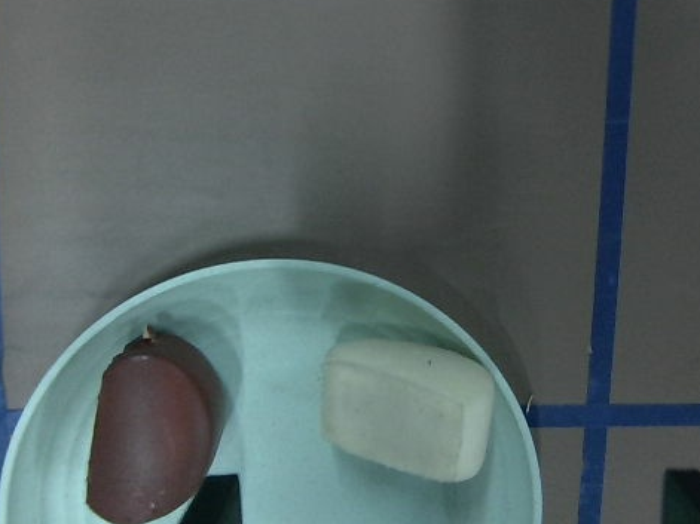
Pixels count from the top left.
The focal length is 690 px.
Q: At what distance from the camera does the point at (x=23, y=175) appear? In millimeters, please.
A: Close to 263 millimeters.
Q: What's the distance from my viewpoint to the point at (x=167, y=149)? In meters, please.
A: Its depth is about 0.263 meters.
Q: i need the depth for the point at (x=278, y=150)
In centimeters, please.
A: The point at (x=278, y=150) sits about 26.4 centimeters away.
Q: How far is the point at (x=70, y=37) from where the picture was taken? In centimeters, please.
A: Looks like 25.6 centimeters.
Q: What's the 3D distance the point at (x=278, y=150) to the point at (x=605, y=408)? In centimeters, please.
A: Looks like 17.1 centimeters.
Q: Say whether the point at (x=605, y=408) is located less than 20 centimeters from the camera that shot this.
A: no
